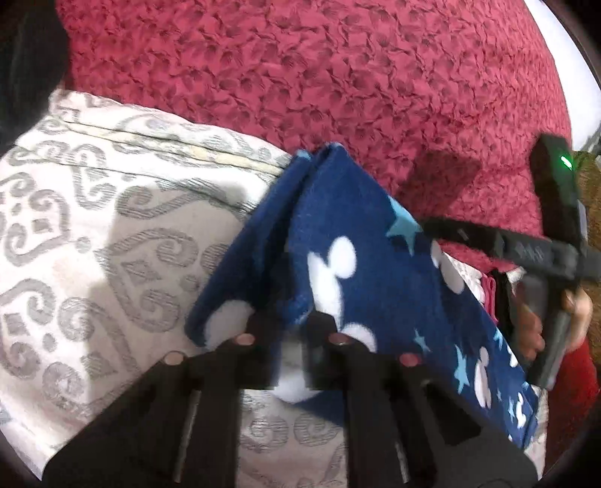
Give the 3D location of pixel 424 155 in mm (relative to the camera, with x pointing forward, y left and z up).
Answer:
(189, -130, 83)

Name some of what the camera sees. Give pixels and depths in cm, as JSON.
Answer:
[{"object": "red textured bedspread", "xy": [338, 75], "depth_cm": 13.7}, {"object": "pants", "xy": [357, 263], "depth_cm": 15.7}]

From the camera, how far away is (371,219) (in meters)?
0.17

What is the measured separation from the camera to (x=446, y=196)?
0.741 ft

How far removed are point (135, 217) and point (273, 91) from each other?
0.13m

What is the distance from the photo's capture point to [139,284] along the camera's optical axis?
0.298 ft

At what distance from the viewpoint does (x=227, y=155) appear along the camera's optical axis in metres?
0.15

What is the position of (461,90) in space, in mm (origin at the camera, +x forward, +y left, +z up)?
(134, -157, 138)

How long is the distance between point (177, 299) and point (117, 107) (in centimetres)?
15.5

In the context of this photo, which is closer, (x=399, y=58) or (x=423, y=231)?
(x=399, y=58)

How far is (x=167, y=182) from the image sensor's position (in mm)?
121

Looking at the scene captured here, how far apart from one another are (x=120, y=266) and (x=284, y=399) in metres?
0.11

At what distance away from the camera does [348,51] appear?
0.12 m

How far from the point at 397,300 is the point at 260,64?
0.21 metres

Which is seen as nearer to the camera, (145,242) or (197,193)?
(145,242)

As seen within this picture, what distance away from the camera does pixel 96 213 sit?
3.58 inches

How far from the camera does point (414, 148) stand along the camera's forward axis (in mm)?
184

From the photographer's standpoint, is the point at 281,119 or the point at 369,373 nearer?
the point at 369,373
